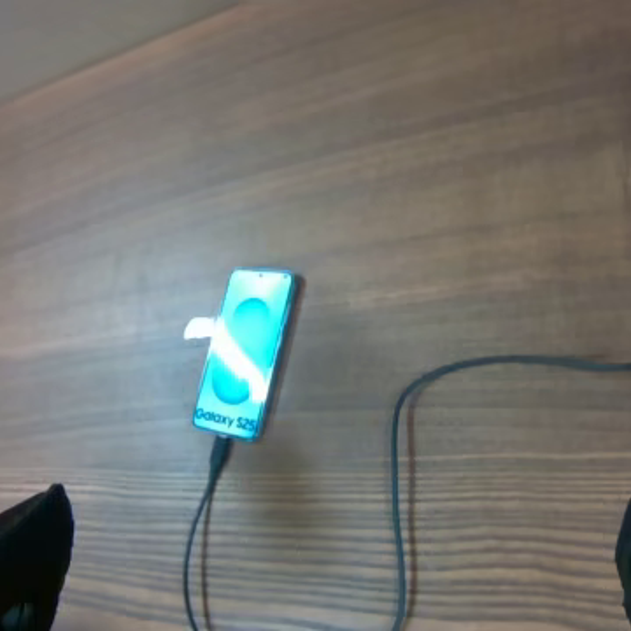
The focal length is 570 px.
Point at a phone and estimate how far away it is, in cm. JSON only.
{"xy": [251, 325], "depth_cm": 49.0}
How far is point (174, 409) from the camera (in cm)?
50.6
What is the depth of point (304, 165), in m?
0.53
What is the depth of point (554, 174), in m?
0.43
